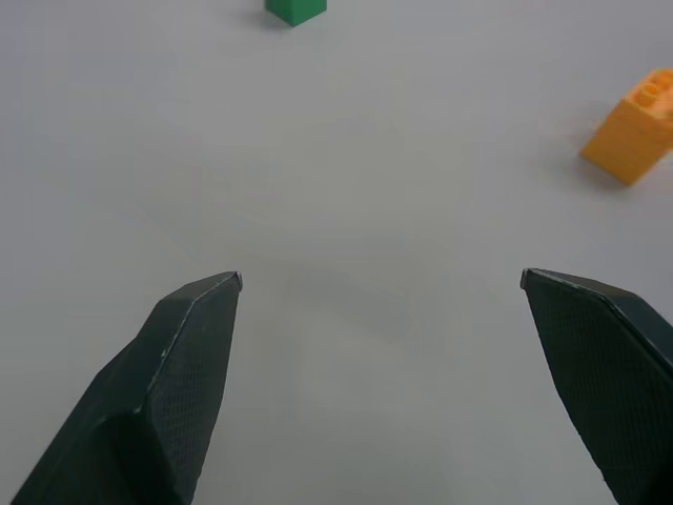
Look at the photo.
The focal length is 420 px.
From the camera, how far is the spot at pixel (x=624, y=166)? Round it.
about 19 centimeters
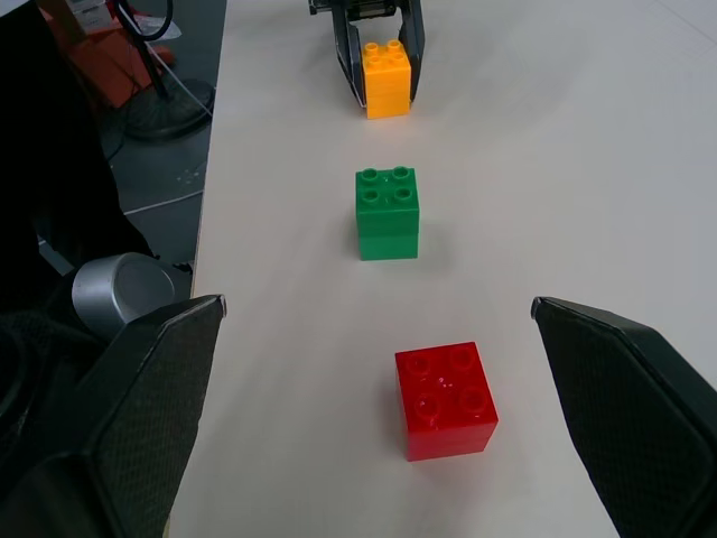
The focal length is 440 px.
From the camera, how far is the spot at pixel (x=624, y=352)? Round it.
about 7 centimeters
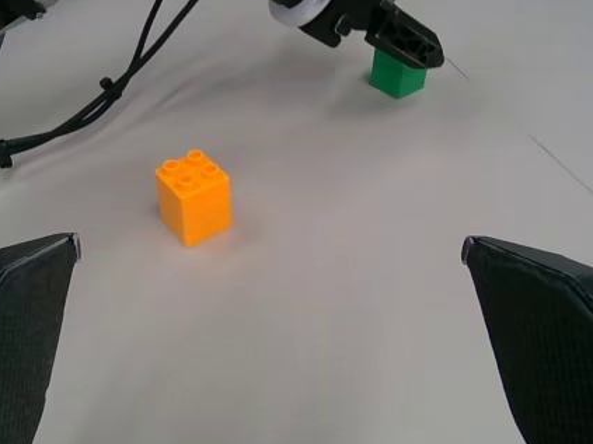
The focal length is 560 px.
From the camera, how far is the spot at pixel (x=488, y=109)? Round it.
about 43 centimeters
